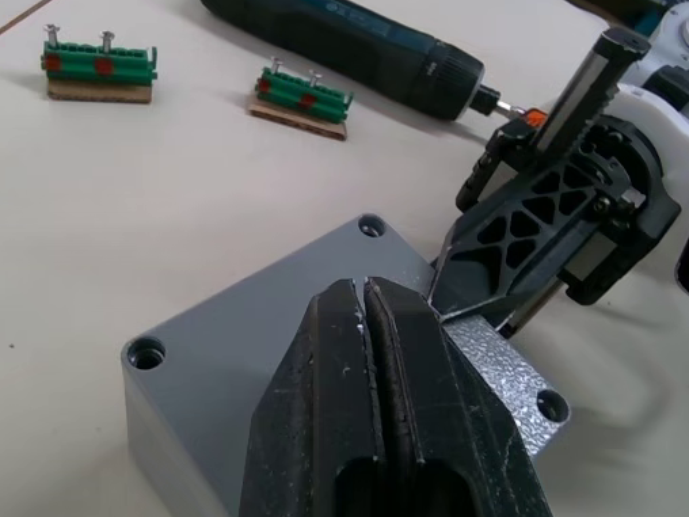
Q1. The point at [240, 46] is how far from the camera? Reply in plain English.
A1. The depth of the point at [240, 46] is 11.6 inches.

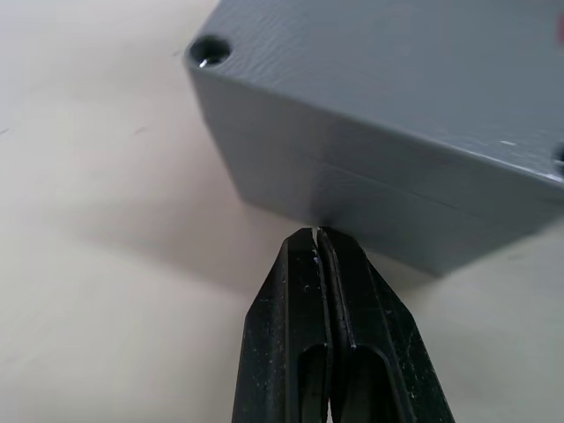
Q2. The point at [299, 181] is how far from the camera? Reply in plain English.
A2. The depth of the point at [299, 181] is 3.0 inches.

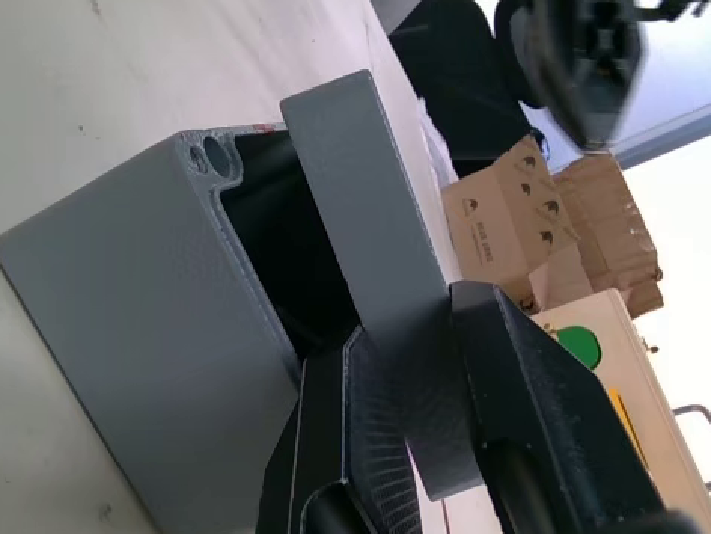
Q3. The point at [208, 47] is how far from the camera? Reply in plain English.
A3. The depth of the point at [208, 47] is 8.4 inches.

